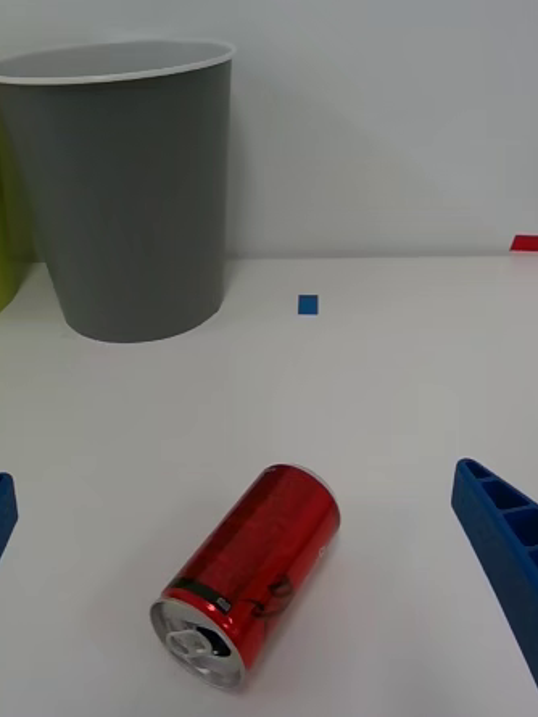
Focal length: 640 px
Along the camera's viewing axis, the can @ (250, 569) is 30 cm out.
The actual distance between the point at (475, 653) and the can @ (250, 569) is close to 12 cm.
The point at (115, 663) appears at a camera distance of 32 cm.
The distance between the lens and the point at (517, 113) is 60 cm.
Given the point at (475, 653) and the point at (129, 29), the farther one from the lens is the point at (129, 29).
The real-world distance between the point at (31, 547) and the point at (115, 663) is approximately 9 cm.
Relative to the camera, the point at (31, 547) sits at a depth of 37 cm.
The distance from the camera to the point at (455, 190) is 65 cm.
